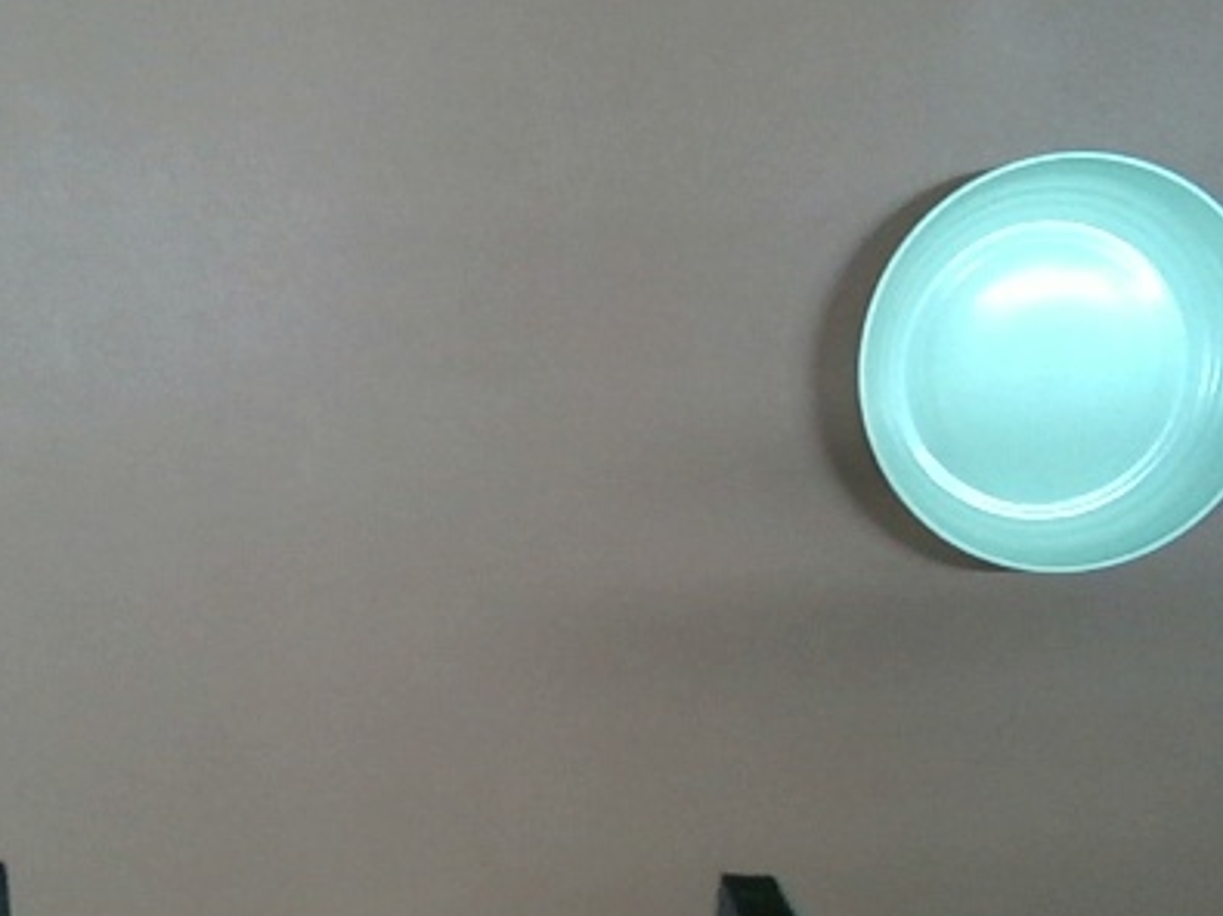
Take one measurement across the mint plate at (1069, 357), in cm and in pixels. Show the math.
True size ~ 19.8 cm
Edge pixels: (1069, 153), (1069, 570)
Size in the image = 570 - 153 = 417 px
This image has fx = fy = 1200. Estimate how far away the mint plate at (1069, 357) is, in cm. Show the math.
Distance = focal length * true size / size in the image = 1200 * 19.8 / 417 = 57.0 cm
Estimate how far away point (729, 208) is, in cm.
58.3
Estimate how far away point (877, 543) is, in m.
0.60
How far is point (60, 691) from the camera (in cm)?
61.6
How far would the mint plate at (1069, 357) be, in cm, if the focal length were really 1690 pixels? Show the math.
Distance = focal length * true size / size in the image = 1690 * 19.8 / 417 = 80.2 cm
